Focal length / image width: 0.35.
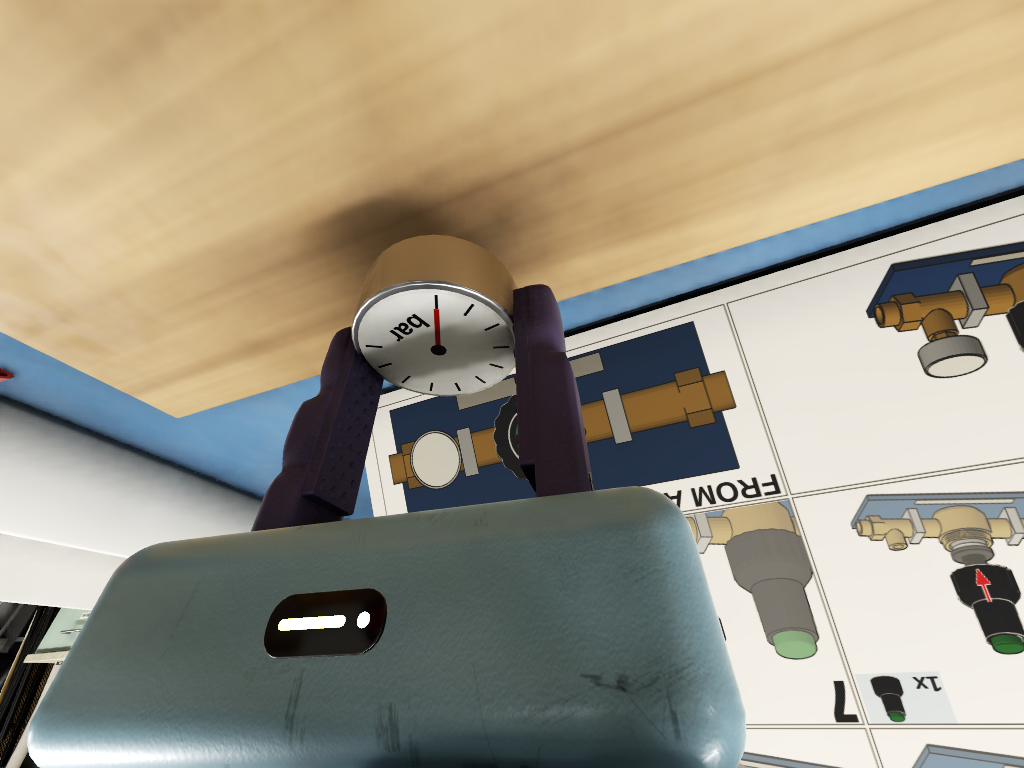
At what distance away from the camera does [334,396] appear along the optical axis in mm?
104

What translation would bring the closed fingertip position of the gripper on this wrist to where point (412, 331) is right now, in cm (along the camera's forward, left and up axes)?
(-1.2, 2.9, -0.8)

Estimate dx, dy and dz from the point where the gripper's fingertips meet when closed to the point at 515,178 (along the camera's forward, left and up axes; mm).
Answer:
(12, 0, 46)

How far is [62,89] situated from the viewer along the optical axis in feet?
0.35

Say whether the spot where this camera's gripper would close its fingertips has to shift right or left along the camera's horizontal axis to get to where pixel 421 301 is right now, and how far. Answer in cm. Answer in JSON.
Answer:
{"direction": "left", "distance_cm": 2.4}

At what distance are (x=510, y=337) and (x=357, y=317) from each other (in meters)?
0.04

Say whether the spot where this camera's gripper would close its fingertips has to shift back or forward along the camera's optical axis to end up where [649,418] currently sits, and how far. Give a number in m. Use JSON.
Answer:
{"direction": "forward", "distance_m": 0.066}

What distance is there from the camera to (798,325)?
16.6cm

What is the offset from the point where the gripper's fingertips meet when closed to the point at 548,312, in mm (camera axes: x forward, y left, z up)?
(-16, -8, -4)

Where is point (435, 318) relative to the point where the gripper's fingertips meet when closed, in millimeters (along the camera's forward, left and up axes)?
(-15, 22, -5)

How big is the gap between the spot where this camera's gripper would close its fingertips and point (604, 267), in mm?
60

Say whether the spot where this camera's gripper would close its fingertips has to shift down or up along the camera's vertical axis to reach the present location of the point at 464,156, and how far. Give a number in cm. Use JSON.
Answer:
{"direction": "up", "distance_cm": 5.0}

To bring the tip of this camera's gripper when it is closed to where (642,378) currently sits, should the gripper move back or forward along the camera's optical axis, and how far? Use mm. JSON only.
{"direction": "forward", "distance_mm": 69}

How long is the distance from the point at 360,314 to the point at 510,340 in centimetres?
4.0

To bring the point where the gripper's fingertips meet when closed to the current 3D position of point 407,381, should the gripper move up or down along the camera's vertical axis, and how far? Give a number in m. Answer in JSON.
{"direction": "down", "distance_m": 0.022}

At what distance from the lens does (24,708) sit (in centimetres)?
208.5

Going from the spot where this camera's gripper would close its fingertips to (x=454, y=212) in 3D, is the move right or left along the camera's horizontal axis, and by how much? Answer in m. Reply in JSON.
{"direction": "left", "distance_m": 0.022}

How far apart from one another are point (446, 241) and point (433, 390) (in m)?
0.05

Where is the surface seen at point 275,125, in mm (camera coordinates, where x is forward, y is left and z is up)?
(114, 70, 76)

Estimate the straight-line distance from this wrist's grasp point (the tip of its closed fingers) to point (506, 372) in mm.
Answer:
19
